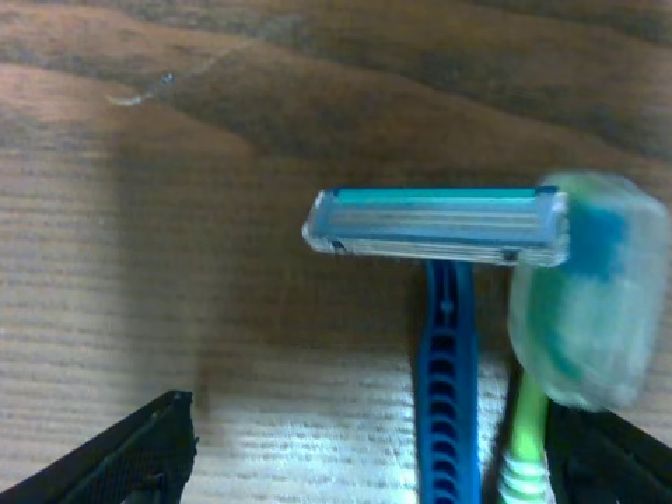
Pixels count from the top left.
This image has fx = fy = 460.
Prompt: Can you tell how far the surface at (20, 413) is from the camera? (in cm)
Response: approximately 10.7cm

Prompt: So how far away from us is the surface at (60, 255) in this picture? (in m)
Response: approximately 0.097m

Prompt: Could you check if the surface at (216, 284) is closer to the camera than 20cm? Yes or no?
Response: yes

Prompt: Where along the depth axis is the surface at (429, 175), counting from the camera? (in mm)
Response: approximately 86mm

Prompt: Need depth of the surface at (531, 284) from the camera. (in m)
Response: approximately 0.080m

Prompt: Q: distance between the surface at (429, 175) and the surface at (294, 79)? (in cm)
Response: approximately 3.1cm

